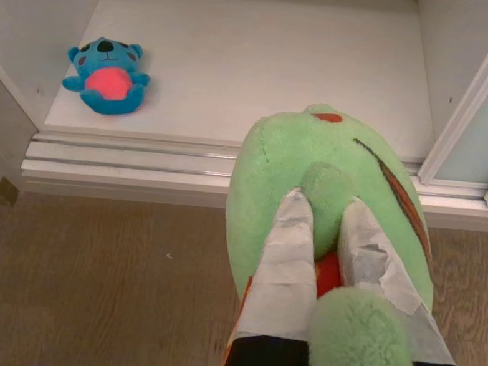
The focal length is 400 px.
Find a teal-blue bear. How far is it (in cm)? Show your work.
Pixel: (110, 81)
Opposite edges: (99, 113), (114, 40)
Size in the image = √((114 - 99)² + (113 - 40)²) = 75 px
Physical size ≈ 14.9 cm
Depth = focal length × physical size / size in the image = 400 × 14.9 / 75 = 79.5 cm
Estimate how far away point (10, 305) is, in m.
0.709
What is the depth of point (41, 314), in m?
0.706
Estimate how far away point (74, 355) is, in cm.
67.9
